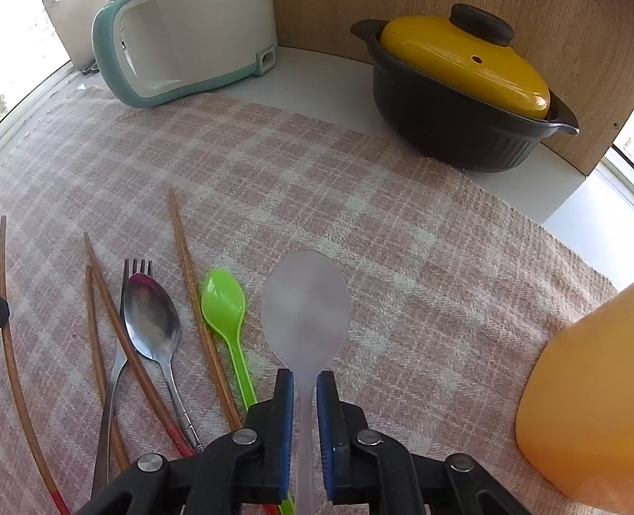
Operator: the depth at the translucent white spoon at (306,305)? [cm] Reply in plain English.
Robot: It's roughly 12.4 centimeters from the lens.
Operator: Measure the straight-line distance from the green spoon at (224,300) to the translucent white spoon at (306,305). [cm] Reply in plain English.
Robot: roughly 5.8 centimeters
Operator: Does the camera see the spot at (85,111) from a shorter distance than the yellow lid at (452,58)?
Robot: No
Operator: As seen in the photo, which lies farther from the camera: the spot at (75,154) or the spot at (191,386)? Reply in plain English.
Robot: The spot at (75,154) is the more distant one.
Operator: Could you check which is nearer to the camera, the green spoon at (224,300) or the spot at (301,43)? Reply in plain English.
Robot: The green spoon at (224,300) sits closer.
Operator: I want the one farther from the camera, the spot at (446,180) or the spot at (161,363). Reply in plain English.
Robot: I'd go with the spot at (446,180).
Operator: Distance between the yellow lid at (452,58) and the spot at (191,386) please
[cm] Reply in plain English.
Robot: I get 25.2 centimeters.
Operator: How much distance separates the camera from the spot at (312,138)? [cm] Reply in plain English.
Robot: It's about 22.9 centimeters away.
